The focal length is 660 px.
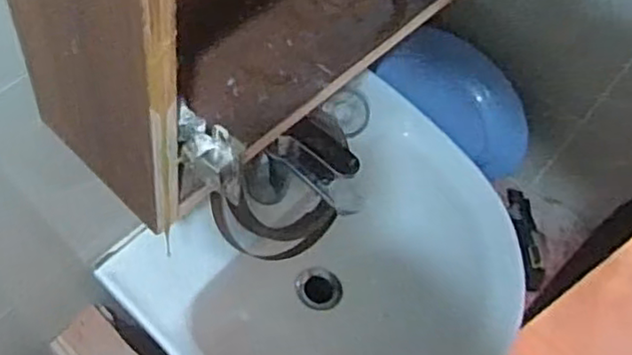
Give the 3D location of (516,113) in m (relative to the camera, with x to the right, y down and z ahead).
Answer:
(0.239, -0.080, 0.891)

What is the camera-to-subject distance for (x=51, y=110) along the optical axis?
46.1 cm

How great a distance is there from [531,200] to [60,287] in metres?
0.655

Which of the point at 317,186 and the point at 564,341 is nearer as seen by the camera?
the point at 317,186

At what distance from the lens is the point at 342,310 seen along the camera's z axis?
2.920ft

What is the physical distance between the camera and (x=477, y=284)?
0.863 meters

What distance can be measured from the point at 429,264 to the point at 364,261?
8.1 centimetres

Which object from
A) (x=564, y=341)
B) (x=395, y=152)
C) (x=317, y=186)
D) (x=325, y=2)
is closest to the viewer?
(x=325, y=2)

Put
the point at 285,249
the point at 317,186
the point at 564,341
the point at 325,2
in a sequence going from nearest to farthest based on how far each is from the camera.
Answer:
1. the point at 325,2
2. the point at 317,186
3. the point at 285,249
4. the point at 564,341

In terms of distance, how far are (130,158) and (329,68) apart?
200mm

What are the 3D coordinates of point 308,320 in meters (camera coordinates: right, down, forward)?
(-0.015, 0.187, 0.878)

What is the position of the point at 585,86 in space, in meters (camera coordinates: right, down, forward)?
(0.312, -0.110, 0.877)

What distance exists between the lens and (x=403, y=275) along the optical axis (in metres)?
0.904

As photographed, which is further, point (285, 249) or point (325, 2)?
point (285, 249)

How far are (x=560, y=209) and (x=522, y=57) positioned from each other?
0.220 metres

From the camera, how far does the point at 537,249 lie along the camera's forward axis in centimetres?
93.4

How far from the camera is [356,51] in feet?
1.821

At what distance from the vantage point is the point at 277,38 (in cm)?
55.1

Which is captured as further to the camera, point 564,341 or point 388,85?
point 564,341

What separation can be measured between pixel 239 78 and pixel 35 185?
39.4 cm

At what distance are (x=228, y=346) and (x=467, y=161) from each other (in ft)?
1.273

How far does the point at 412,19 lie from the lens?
1.926 ft

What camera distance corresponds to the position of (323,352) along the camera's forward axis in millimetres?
849
